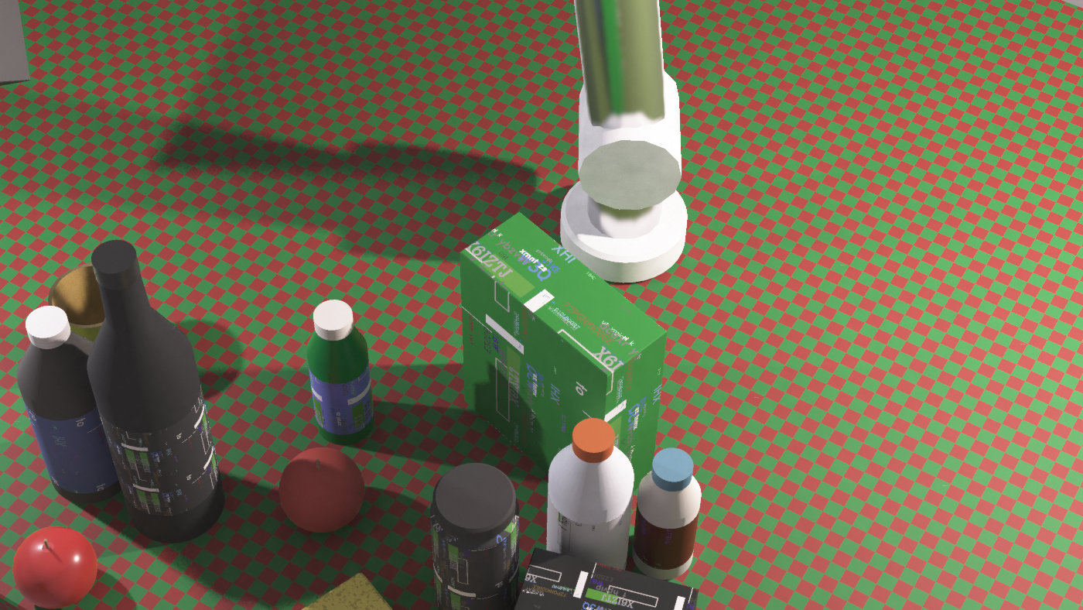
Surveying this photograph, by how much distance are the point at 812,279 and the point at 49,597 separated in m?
0.70

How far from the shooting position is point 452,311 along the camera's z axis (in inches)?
63.28

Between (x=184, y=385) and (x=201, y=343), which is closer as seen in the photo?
(x=184, y=385)

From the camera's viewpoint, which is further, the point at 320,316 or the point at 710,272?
the point at 710,272

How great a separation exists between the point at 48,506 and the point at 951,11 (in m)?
0.99

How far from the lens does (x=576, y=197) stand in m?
1.65

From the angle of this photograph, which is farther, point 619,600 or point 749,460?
point 749,460

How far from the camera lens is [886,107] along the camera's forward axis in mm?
1771

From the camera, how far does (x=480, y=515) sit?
131.0 centimetres

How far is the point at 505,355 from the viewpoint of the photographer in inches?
56.61

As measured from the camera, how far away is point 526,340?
1.40 metres

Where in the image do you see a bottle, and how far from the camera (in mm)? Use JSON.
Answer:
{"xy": [65, 409], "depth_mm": 1381}

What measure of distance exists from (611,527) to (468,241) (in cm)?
38.4

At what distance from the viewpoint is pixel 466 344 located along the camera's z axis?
148.1 cm

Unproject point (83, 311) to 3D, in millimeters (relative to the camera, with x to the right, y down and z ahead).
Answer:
(-383, 5, 1553)

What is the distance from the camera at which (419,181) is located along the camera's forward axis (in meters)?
1.70

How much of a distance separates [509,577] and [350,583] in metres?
0.12

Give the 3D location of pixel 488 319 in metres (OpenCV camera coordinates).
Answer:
(-0.041, 0.011, 1.425)
